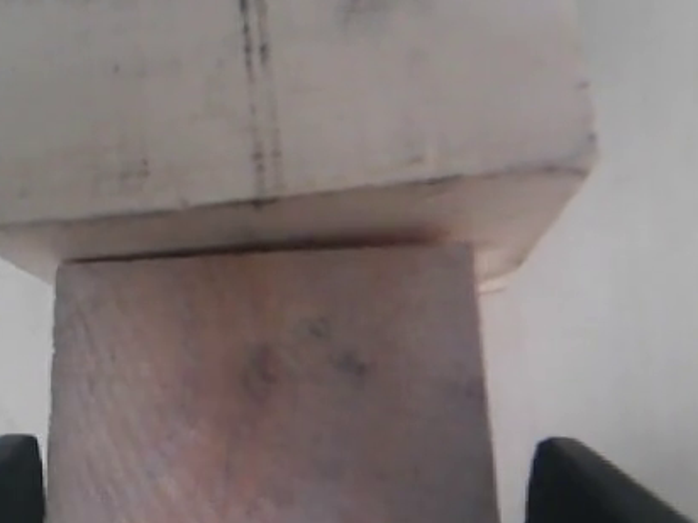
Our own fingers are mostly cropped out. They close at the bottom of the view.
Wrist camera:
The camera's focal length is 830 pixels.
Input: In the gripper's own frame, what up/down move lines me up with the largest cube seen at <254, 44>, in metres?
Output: Up: 0.063 m.
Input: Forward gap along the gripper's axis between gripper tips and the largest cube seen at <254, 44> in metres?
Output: Around 0.006 m.
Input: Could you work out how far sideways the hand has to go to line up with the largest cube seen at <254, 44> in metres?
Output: Left: 0.005 m.
